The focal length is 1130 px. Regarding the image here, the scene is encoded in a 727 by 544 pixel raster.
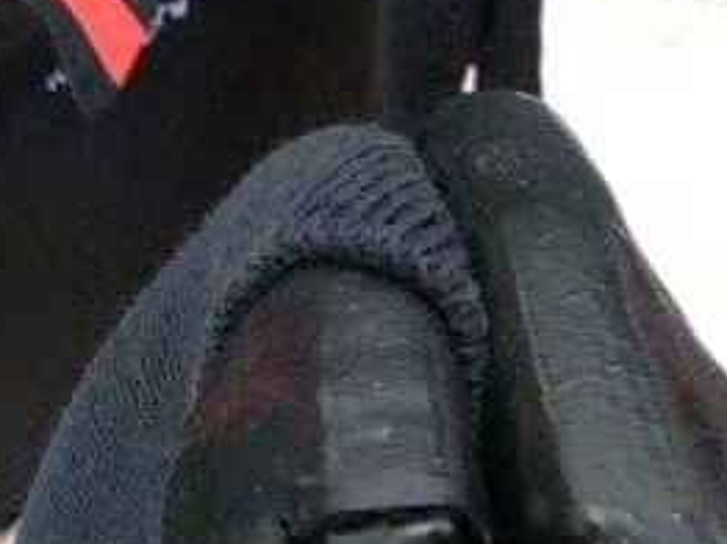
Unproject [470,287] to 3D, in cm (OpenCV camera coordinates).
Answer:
(0.6, 0.1, 6.9)

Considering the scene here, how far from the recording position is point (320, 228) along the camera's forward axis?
0.228 feet

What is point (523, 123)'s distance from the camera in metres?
0.084

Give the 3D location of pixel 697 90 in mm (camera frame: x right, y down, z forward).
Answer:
(308, -170, 1078)

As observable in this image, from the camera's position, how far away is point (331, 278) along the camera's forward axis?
0.068 m

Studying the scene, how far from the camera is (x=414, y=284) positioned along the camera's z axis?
0.224ft

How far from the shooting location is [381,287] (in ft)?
0.221

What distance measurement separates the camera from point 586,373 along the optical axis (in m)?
0.063

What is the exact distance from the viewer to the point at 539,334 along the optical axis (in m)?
0.065

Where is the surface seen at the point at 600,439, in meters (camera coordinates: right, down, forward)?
(0.012, 0.009, 0.061)

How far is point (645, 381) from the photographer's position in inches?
2.52

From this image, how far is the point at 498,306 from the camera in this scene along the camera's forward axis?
6.9 centimetres
